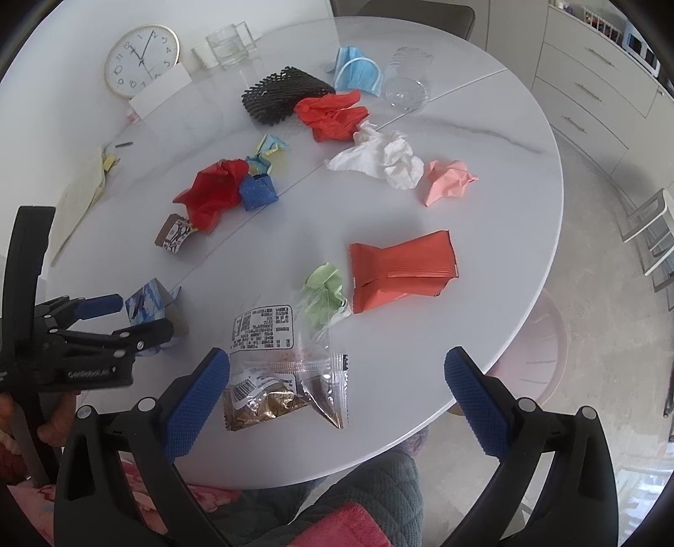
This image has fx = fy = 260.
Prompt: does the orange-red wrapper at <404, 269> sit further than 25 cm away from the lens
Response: No.

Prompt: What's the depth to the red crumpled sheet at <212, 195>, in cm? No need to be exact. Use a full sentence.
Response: Relative to the camera, the red crumpled sheet at <212, 195> sits at a depth of 24 cm.

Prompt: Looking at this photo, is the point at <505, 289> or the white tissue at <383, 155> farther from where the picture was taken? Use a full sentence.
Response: In terms of distance to the camera, between the point at <505, 289> and the white tissue at <383, 155> the larger belongs to the white tissue at <383, 155>.

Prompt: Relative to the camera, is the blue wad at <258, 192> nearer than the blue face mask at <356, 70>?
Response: Yes.

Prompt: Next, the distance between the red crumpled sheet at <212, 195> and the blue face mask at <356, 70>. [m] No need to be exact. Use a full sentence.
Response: The estimated distance from the blue face mask at <356, 70> to the red crumpled sheet at <212, 195> is 0.27 m.

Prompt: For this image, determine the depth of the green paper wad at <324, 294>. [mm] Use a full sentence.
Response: Along the camera's viewing axis, the green paper wad at <324, 294> is 179 mm out.

